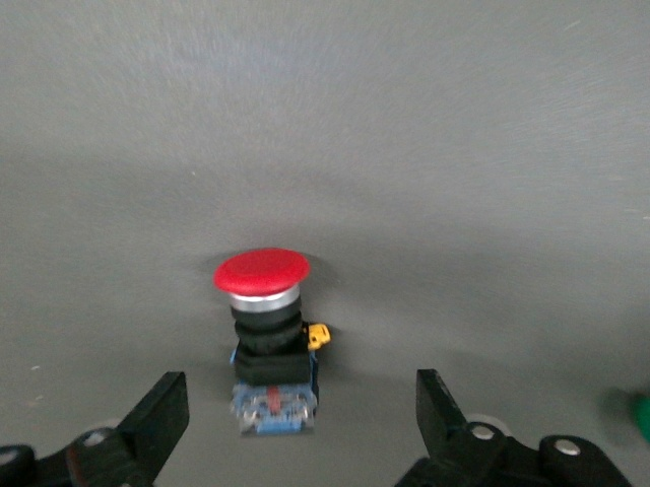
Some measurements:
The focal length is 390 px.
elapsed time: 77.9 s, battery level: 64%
Operator: Check whether the distance from the camera to the surface at (200, 106) is below 8 cm. (yes/no)
Robot: no
Operator: Is the camera more than 30 cm away from the loose red button at (267, 340)? (yes/no)
Robot: no
Operator: The surface at (81, 449) or the surface at (99, 297): which one is nearer the camera?
Robot: surface at (81, 449)
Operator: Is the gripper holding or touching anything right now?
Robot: No, the gripper's jaws are open and nothing is between their tips.
Operator: Which is farther out, the surface at (356, 458) or the surface at (152, 55)?
Robot: surface at (356, 458)
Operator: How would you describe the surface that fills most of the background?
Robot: Plain grey with faint specks
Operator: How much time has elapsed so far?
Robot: The elapsed time is 77.9 s.
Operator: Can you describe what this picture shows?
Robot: A push-button switch with a red mushroom-shaped cap lies on a grey surface in front of two black gripper fingers, with part of a green object at the right edge.
